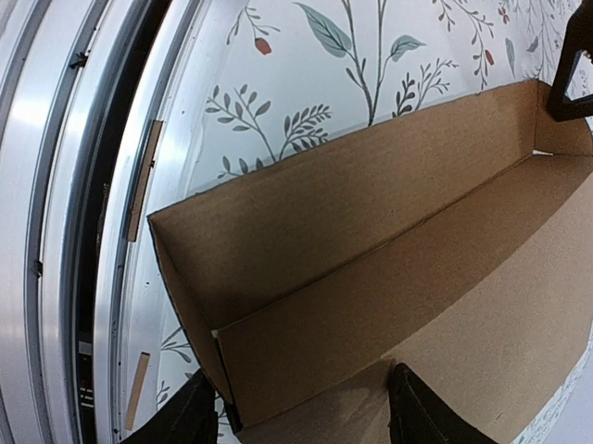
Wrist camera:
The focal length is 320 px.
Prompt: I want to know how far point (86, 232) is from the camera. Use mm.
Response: 116 mm

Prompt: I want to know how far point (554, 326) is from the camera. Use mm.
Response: 117 mm

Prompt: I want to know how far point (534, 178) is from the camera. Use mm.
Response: 151 mm

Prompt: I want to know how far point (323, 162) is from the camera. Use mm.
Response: 125 mm

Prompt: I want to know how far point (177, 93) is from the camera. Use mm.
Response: 115 mm

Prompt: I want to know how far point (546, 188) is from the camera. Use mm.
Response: 136 mm

